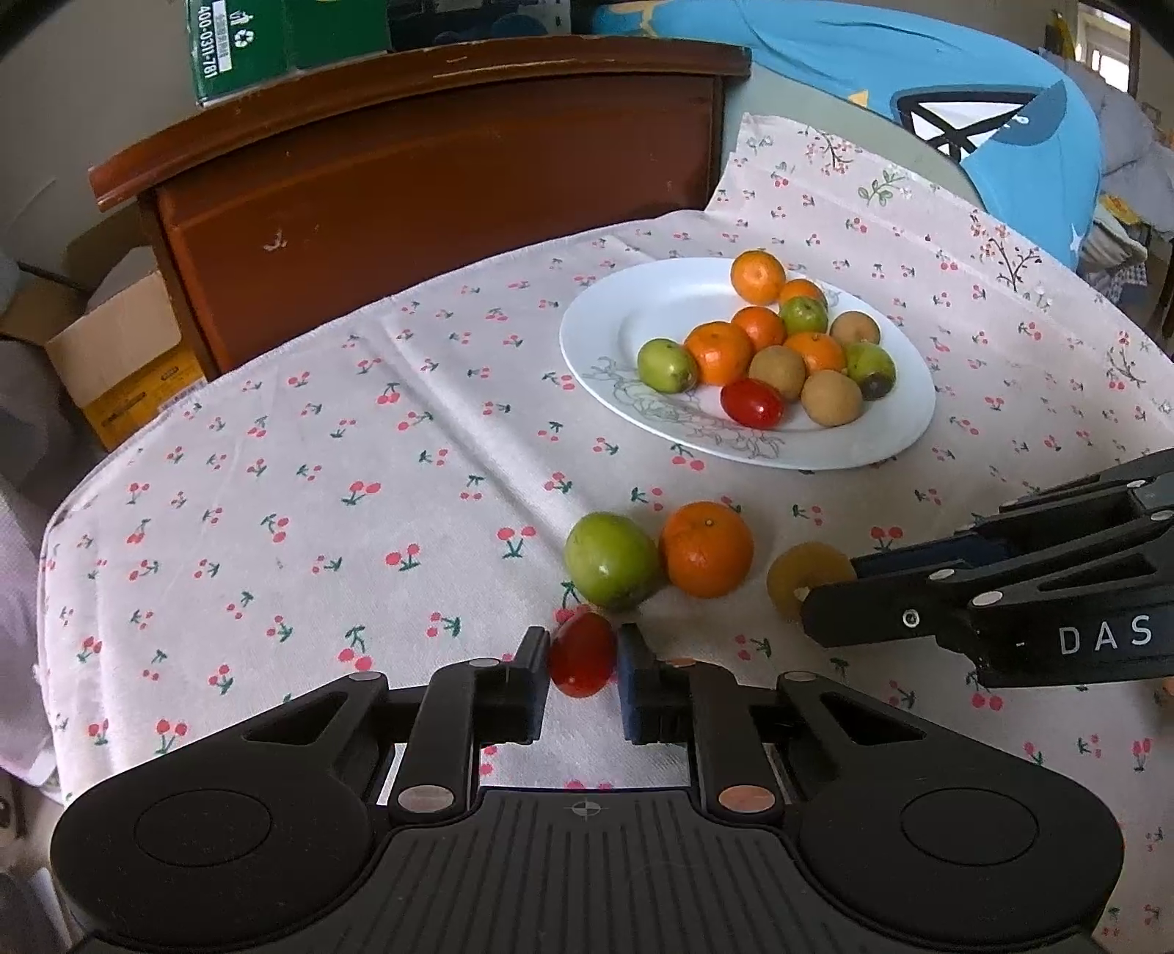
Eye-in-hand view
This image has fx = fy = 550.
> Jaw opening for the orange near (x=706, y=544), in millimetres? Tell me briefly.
The estimated width of the orange near (x=706, y=544) is 31 millimetres.
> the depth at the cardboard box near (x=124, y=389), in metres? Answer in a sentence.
Measured from the camera, the cardboard box near (x=124, y=389) is 0.340 metres away.
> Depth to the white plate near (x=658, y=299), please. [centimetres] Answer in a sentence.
The camera sees the white plate near (x=658, y=299) at a depth of 31.6 centimetres.
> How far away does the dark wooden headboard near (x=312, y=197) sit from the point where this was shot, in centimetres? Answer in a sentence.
The range from the camera to the dark wooden headboard near (x=312, y=197) is 26.0 centimetres.
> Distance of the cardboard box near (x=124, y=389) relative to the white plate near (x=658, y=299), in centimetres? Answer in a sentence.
A straight line from the white plate near (x=658, y=299) to the cardboard box near (x=124, y=389) would be 44.7 centimetres long.
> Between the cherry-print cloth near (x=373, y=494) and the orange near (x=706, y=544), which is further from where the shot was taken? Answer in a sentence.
For the orange near (x=706, y=544) versus the cherry-print cloth near (x=373, y=494), the deeper object is the cherry-print cloth.
